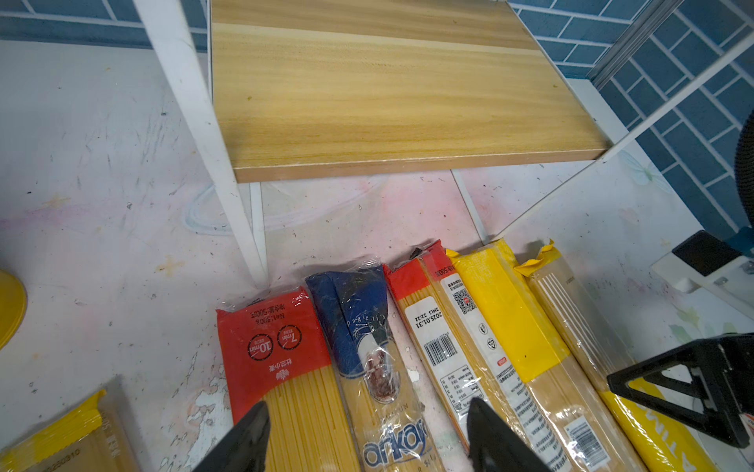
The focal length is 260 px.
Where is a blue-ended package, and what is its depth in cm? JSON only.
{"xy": [349, 295], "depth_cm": 25.3}
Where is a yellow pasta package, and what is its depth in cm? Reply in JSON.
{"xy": [601, 449], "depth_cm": 24.8}
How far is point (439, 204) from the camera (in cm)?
36.6
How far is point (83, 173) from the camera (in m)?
0.292
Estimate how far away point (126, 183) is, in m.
0.297
